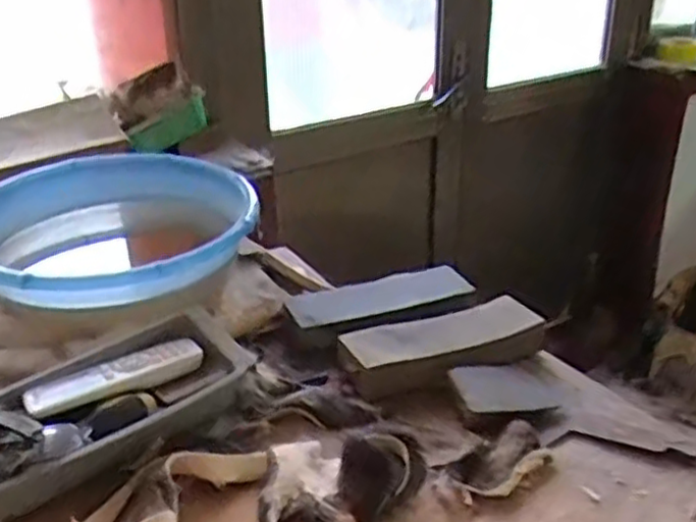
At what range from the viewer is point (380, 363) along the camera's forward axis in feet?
2.517

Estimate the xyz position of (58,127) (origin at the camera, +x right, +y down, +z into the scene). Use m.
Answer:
(-0.457, -0.210, 1.175)

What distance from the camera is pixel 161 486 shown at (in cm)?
61.3

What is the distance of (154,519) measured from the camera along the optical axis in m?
0.592

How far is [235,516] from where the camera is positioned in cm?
60.6

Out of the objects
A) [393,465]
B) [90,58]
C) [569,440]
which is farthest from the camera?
[90,58]

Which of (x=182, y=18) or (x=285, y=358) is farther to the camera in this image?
(x=182, y=18)

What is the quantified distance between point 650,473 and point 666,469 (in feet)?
0.054

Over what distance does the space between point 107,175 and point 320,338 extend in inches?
15.12

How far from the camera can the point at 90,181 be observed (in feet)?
3.189

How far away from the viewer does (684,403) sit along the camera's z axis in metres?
2.371

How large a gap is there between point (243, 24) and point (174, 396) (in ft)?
2.988

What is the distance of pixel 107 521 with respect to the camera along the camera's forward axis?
592 millimetres

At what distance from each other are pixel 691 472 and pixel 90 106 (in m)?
0.999

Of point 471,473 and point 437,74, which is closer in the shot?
point 471,473

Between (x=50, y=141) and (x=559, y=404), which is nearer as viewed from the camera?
(x=559, y=404)

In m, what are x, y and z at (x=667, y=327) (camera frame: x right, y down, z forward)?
(1.069, 0.223, 2.482)

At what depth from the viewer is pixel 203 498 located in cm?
62.5

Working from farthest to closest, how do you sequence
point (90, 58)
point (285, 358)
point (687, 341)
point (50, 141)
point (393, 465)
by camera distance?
1. point (687, 341)
2. point (90, 58)
3. point (50, 141)
4. point (285, 358)
5. point (393, 465)

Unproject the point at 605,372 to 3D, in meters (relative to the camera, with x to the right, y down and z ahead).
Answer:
(0.897, 0.388, 2.586)

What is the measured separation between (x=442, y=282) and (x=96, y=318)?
415 millimetres

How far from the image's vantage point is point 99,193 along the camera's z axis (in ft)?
3.219

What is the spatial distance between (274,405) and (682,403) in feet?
6.627
